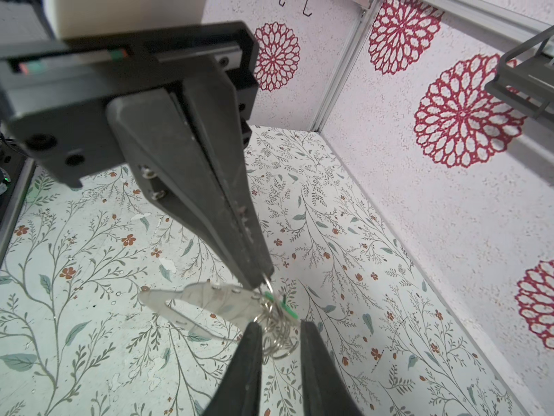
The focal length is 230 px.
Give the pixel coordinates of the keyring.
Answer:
(204, 301)

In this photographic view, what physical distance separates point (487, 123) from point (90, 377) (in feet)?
2.378

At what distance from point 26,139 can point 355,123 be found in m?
0.772

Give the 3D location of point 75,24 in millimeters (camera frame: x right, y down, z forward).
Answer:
(-66, -56, 76)

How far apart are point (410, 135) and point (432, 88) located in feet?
0.346

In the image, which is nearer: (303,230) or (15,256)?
(15,256)

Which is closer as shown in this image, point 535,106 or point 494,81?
point 535,106

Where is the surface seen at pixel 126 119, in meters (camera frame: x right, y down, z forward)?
(-0.049, -0.027, 0.076)

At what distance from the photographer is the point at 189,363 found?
0.295 metres

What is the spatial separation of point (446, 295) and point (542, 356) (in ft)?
0.515

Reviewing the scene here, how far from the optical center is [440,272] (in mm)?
541

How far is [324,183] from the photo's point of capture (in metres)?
0.638

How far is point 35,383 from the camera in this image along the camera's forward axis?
9.63 inches

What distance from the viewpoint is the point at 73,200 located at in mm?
377

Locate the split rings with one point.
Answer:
(276, 336)

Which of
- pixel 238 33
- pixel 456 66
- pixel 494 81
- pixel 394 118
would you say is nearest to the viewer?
pixel 238 33

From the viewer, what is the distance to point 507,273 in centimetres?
43.8

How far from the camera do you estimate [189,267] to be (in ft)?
1.217

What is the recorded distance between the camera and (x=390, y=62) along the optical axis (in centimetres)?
61.7
